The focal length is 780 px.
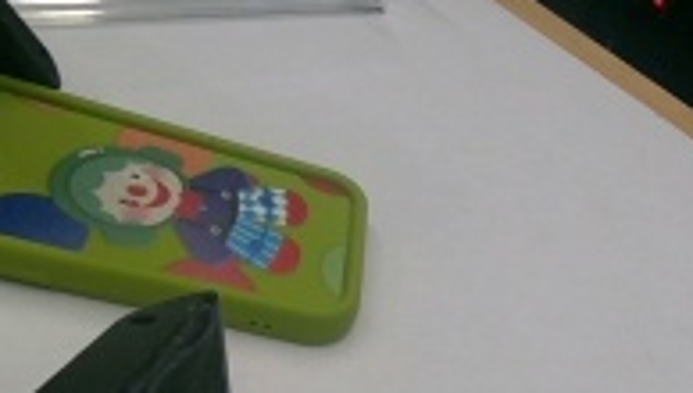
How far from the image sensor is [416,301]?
10.39 inches

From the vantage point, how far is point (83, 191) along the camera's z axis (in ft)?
0.82

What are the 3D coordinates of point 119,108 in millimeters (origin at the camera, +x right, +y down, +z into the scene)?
(-75, -29, 281)

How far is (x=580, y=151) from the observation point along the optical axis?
0.39 meters

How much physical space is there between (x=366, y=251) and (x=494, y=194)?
8.1cm

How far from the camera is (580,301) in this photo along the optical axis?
288mm

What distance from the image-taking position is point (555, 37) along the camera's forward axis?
0.55 metres

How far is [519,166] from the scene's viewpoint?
1.177 ft

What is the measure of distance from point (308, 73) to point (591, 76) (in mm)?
194

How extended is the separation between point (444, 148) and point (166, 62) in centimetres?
12.3

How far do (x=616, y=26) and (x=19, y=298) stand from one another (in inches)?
68.03

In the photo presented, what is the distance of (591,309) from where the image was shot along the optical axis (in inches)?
11.25

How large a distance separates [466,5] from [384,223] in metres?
0.25

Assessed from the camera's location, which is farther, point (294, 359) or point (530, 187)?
point (530, 187)

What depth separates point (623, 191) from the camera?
1.206 feet

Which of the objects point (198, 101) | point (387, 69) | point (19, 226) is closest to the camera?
point (19, 226)

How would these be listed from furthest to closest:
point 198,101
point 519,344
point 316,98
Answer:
point 316,98 → point 198,101 → point 519,344

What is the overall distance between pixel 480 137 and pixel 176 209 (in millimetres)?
167

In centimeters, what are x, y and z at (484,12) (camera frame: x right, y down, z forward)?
(8.9, -11.7, 50.2)

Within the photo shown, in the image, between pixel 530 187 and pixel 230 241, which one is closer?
pixel 230 241

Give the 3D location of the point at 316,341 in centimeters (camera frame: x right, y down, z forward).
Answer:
(-0.9, 4.4, 23.5)

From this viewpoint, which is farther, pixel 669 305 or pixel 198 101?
pixel 198 101

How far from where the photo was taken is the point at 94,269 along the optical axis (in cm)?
22.6
